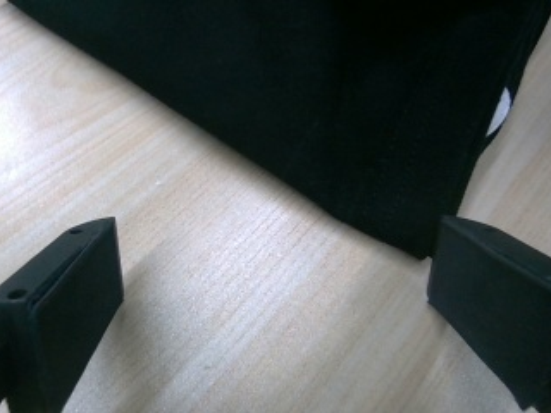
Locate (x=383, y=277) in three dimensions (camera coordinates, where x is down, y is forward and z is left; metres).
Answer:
(0.020, 0.109, -0.030)

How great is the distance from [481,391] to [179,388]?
2.96 inches

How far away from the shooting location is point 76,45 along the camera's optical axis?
0.150 metres

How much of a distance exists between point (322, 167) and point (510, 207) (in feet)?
0.210

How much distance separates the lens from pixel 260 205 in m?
0.118

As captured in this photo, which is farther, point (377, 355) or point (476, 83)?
point (476, 83)

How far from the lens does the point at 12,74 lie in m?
0.141

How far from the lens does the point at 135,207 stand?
11.5 centimetres

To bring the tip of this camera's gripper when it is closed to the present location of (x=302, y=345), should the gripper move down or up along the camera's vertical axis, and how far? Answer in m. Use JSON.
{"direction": "down", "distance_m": 0.029}

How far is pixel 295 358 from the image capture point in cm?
9.7

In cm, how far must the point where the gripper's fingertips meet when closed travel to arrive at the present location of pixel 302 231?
0.8

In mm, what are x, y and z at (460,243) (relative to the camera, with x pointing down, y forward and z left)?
(8, 82, -39)

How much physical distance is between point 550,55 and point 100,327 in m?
0.190

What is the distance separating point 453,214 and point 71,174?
0.117 metres

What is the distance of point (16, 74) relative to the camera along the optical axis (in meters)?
0.141

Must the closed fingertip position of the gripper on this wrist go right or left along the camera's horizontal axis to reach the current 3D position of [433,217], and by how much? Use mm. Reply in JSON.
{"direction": "right", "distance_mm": 41}

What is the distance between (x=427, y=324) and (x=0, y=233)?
128 mm

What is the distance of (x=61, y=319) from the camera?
6.1 cm

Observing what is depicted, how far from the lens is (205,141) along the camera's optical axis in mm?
129

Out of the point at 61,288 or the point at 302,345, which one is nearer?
the point at 61,288

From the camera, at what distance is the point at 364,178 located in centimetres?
10.5

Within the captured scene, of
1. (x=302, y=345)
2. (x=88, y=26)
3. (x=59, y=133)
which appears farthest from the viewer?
(x=88, y=26)

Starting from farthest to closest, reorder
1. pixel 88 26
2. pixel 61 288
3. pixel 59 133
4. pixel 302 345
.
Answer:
pixel 88 26 > pixel 59 133 > pixel 302 345 > pixel 61 288

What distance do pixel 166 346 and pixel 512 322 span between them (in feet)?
0.253

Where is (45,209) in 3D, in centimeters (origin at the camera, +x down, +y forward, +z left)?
(0.1, 11.3, 7.3)

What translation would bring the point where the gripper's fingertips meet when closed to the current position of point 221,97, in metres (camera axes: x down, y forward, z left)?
(-0.047, 0.021, 0.020)
